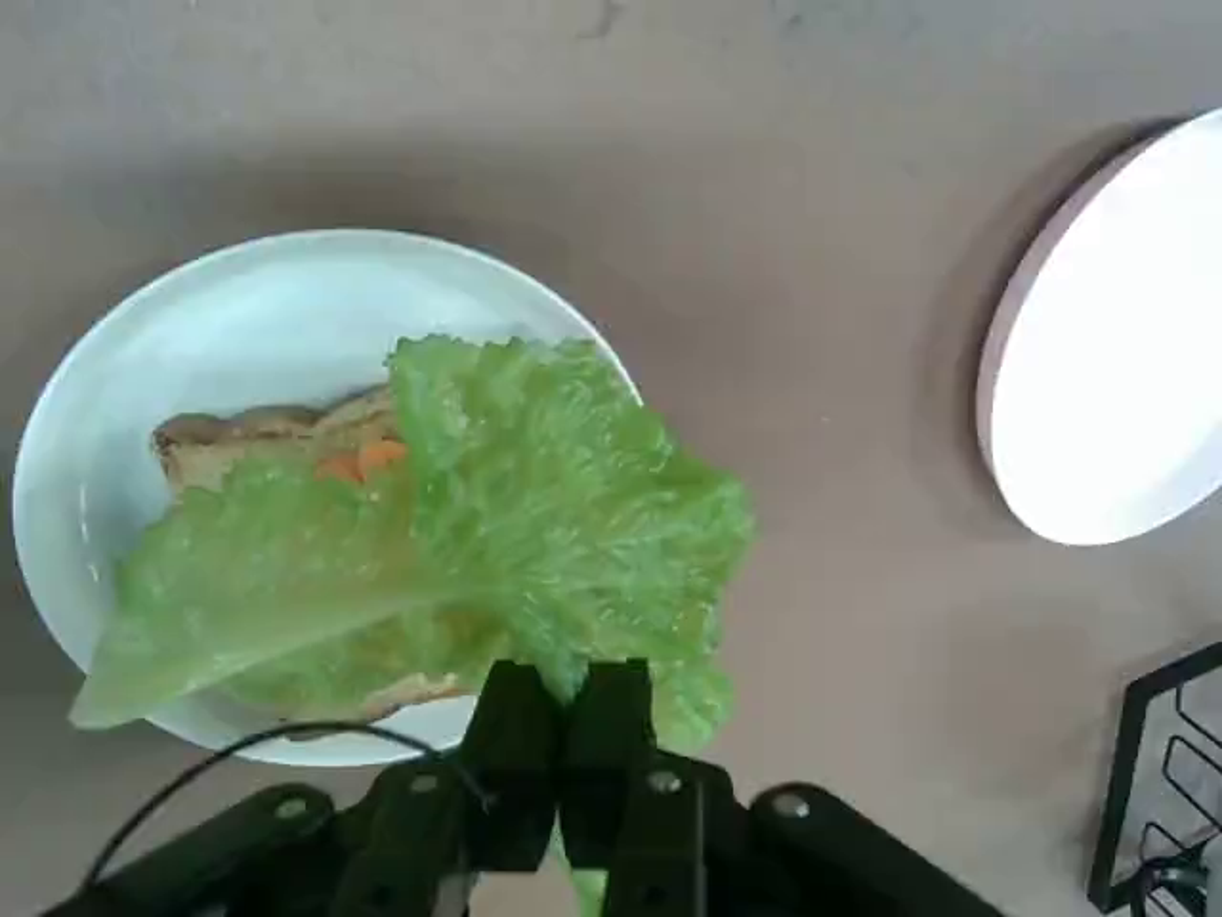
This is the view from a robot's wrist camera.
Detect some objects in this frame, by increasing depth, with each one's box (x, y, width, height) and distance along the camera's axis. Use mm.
1. bread slice: [151, 386, 317, 336], 199 mm
2. white plate: [13, 229, 619, 537], 209 mm
3. white plate: [978, 111, 244, 433], 310 mm
4. black metal wire rack: [1086, 642, 136, 275], 495 mm

